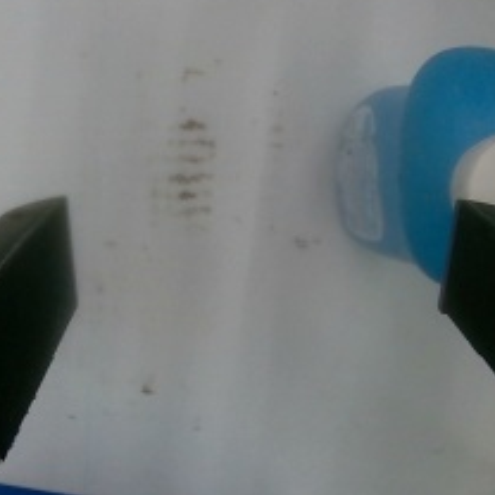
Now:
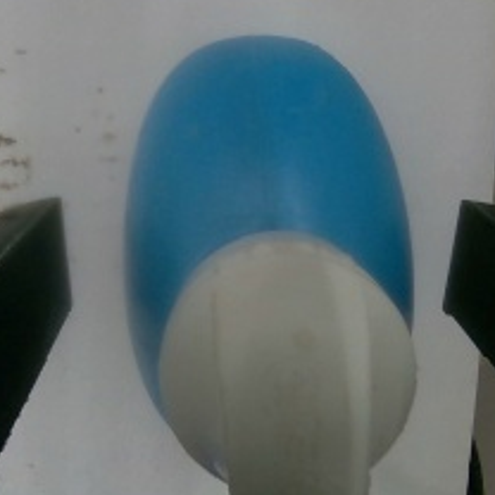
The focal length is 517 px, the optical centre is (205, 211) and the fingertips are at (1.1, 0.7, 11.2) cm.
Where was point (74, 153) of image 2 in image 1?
[250, 139]
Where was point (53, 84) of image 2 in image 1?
[239, 86]
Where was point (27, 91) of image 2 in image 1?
[219, 90]
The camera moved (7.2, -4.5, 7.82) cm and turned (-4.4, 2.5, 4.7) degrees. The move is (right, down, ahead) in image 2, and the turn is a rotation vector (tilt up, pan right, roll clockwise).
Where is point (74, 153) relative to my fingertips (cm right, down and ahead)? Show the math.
Match in image 1: (250, 139)
Lens distortion: small
Corrected for the turn = (250, 139) rotated by (4.4, -2.5, -4.7) degrees = (220, 96)
Shift in x = 220 - 74 = 146 px
Pixels from centre = 220 - 205 = 15 px
Depth = (focal length * move right - pixels from centre * move ahead) / shift = (517 * 7.2 - 15 * 7.82) / 146 = (3722.4 - 117.3) / 146 = 3605.1 / 146 = 24.7 cm
Right of the camera = (x - centre x) * depth / focal length = (74 - 205) * 24.7 / 517 = -6.3 cm
Down from the camera = (y - centre y) * depth / focal length = (153 - 211) * 24.7 / 517 = -2.8 cm
From the fingertips = (right, down, depth) - fingertips = (-6.3, -2.8, 24.7) - (1.1, 0.7, 11.2) = (-7.4, -3.5, 13.5) cm
Between the fingers? no
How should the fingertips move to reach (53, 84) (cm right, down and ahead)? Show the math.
Match in image 1: (239, 86)
Lens distortion: small
Corrected for the turn = (239, 86) rotated by (4.4, -2.5, -4.7) degrees = (205, 42)
Shift in x = 205 - 53 = 152 px
Pixels from centre = 205 - 205 = 0 px
Depth = (focal length * move right - pixels from centre * move ahead) / shift = (517 * 7.2 - 0 * 7.82) / 152 = (3722.4 - 0) / 152 = 3722.4 / 152 = 24.5 cm
Right of the camera = (x - centre x) * depth / focal length = (53 - 205) * 24.5 / 517 = -7.2 cm
Down from the camera = (y - centre y) * depth / focal length = (84 - 211) * 24.5 / 517 = -6.0 cm
From the fingertips = (right, down, depth) - fingertips = (-7.2, -6.0, 24.5) - (1.1, 0.7, 11.2) = (-8.3, -6.7, 13.3) cm
Between the fingers? no
